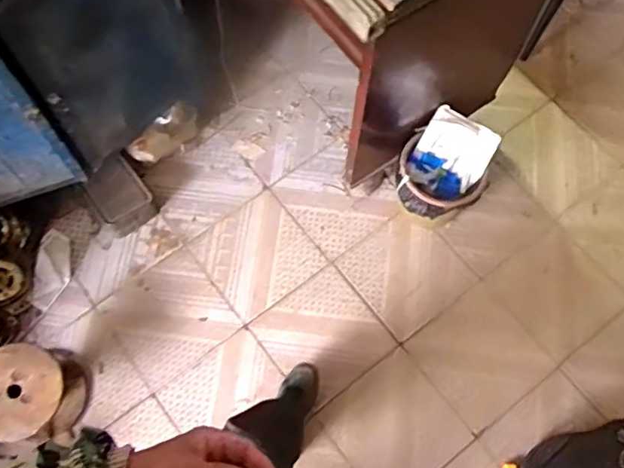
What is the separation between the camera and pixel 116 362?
1.53 metres

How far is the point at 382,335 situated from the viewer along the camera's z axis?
5.154 ft

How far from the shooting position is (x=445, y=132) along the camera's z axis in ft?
4.94

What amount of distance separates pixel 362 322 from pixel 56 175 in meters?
0.89

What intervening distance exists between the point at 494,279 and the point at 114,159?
109.1 cm

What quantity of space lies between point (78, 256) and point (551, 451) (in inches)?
52.96

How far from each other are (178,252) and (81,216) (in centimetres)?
31.0

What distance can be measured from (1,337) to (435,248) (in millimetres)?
1214

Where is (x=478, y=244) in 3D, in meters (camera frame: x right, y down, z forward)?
(0.472, 0.030, 1.649)

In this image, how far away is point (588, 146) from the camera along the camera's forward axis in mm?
1786

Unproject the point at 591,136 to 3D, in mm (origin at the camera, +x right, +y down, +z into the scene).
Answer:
(858, -301, 1803)

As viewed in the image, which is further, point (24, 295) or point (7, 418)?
point (24, 295)

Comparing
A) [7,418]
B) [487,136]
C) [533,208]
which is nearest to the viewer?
[7,418]

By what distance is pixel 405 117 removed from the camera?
4.814 feet

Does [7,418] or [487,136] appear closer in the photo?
[7,418]

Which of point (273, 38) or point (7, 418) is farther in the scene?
point (273, 38)

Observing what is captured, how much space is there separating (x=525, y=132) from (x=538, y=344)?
2.128 feet

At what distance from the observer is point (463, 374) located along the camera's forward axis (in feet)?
5.08

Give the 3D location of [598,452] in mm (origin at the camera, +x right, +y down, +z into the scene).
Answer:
(685, 524, 1389)

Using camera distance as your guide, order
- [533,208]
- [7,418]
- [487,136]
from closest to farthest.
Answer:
1. [7,418]
2. [487,136]
3. [533,208]

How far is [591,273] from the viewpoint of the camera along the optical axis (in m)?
1.64

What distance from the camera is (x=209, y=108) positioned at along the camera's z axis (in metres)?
1.72

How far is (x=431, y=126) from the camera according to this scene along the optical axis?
1501 mm
